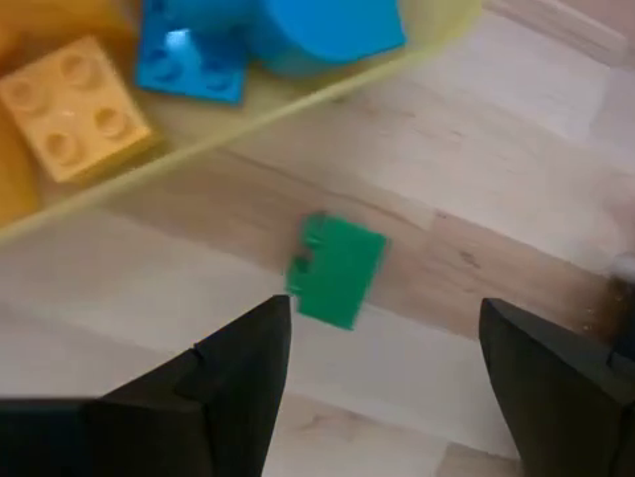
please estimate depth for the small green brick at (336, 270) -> 13.2 centimeters.
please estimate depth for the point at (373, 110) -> 15.7 centimeters.
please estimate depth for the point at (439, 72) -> 15.6 centimeters.
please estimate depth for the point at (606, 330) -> 17.2 centimeters.
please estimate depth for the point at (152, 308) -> 16.4 centimeters.
